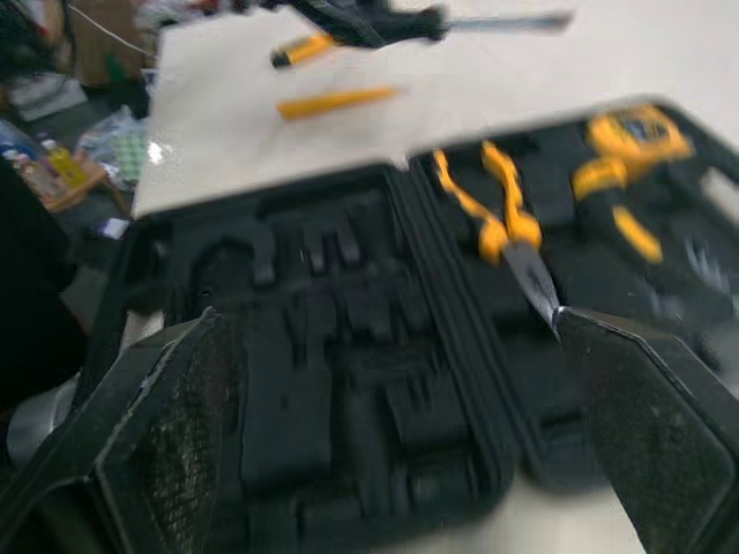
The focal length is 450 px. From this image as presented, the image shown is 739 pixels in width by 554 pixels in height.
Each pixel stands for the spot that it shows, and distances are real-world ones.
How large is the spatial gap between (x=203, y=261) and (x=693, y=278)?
26.7 centimetres

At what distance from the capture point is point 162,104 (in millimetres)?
488

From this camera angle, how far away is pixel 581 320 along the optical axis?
0.086 m

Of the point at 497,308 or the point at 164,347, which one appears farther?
the point at 497,308

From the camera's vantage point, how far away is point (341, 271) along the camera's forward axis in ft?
0.868

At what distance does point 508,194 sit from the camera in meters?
0.269

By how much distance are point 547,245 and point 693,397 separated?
0.199 metres

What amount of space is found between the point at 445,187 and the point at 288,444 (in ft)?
0.569

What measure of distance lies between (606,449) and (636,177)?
0.789 feet

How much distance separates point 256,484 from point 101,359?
108mm

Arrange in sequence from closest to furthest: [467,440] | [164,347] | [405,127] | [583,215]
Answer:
[164,347]
[467,440]
[583,215]
[405,127]

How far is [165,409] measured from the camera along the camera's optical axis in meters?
0.062

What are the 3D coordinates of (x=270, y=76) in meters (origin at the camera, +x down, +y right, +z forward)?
(-0.218, -0.108, 0.490)

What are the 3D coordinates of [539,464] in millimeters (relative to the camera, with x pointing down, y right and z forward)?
(70, 63, 169)

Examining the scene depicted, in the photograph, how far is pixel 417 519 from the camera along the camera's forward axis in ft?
0.534

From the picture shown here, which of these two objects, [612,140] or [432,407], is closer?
[432,407]

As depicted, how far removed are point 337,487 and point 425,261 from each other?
0.386 ft

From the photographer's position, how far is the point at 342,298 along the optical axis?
0.802ft

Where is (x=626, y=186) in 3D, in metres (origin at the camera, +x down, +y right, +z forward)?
(-0.054, 0.150, 0.264)

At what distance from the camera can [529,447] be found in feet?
0.567

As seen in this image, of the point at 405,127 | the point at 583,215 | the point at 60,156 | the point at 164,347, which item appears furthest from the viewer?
the point at 60,156

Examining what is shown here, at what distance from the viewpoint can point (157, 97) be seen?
0.501 m

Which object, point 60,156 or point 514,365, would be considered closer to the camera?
point 514,365
